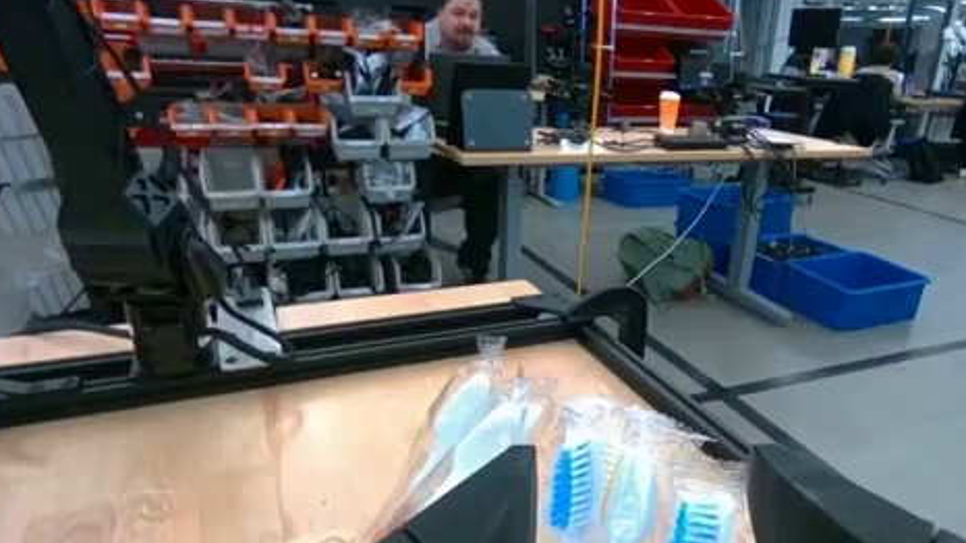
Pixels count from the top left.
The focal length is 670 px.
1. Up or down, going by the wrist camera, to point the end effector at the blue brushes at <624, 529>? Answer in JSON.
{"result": "down"}
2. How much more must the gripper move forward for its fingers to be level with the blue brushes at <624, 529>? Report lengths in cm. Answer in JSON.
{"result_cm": 7.1}
